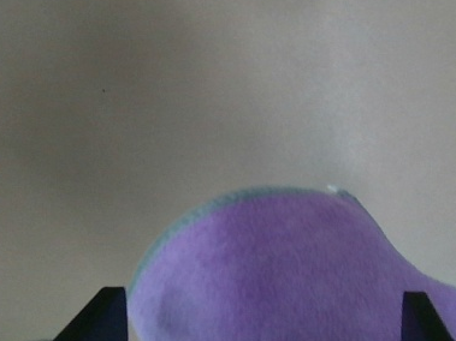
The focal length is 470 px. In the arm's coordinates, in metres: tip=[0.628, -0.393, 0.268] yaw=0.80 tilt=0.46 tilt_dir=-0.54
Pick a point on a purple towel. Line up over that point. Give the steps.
Purple towel: at (265, 297)
Where the gripper would land: (265, 316)
Offset right in the picture ≈ 0.000 m
Offset up in the picture ≈ 0.001 m
Picture right, in the arm's axes = (cos(yaw), sin(yaw)) = (cos(0.80), sin(0.80)) = (0.697, 0.717)
Picture up, in the arm's axes = (-sin(yaw), cos(yaw)) = (-0.717, 0.697)
Move = offset right × picture right + offset up × picture up = 0.000 × (0.697, 0.717) + 0.001 × (-0.717, 0.697) = (-0.001, 0.001) m
Target = tip + move = (0.628, -0.393) + (-0.001, 0.001) = (0.627, -0.392) m
Length of the move = √((-0.001)² + 0.001²) = 0.001 m
Lined up before moving (within 0.02 m)? 0.001 < 0.02, so yes
